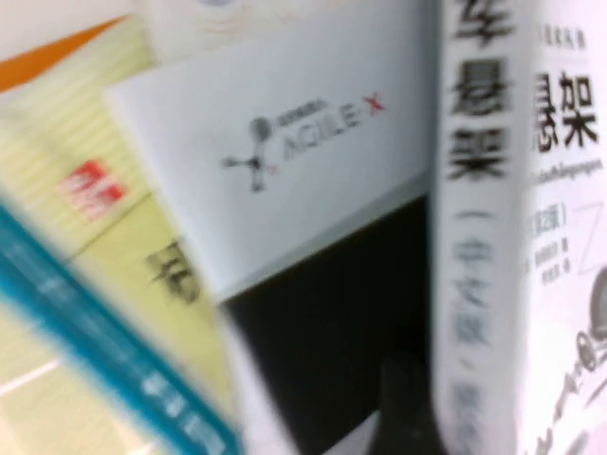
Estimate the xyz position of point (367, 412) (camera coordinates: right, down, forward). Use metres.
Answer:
(0.019, 0.047, 0.150)

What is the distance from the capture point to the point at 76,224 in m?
0.16

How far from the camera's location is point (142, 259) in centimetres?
16.5

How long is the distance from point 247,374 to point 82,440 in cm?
13.6

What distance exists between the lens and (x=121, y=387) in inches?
6.56

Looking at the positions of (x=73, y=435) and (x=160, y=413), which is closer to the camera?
(x=160, y=413)

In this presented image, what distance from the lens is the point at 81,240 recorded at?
0.16 metres

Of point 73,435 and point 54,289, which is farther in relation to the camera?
point 73,435

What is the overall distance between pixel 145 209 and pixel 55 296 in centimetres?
3.4

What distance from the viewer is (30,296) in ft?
0.51

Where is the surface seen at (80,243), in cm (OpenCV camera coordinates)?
(-6.0, 0.2, 15.9)

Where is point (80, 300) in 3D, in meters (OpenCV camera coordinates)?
(-0.060, 0.018, 0.160)

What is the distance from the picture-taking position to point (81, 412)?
23.8cm

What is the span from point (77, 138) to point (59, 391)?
0.410ft

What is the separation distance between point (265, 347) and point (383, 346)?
0.03 m

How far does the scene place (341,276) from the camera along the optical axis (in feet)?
0.48

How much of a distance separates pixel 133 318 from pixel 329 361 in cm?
6.0

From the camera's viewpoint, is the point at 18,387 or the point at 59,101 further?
the point at 18,387

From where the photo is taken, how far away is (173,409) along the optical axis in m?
0.17

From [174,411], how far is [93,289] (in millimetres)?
45

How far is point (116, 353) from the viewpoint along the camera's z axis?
166mm
